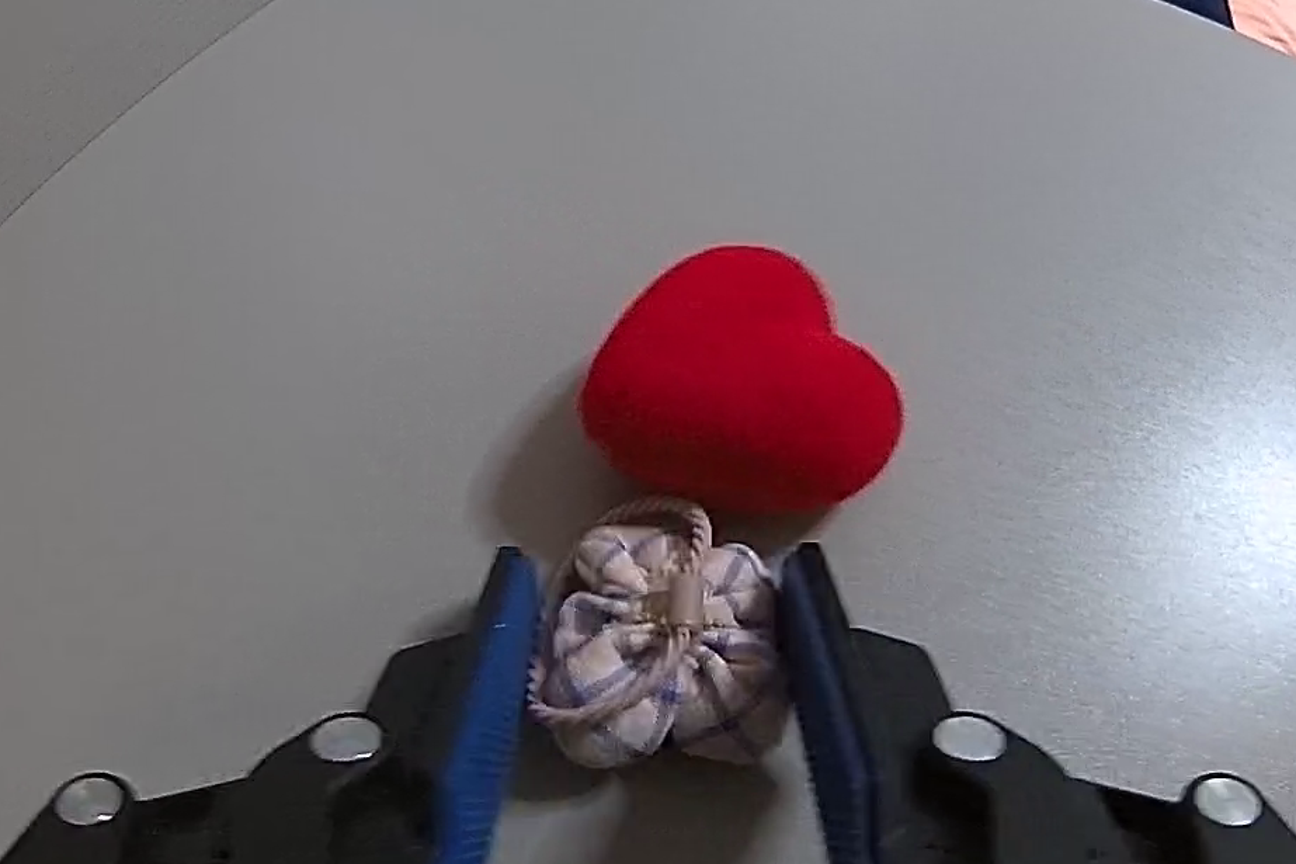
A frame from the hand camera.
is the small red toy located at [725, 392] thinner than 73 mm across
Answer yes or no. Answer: Yes
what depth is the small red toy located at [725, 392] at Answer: 4.9 in
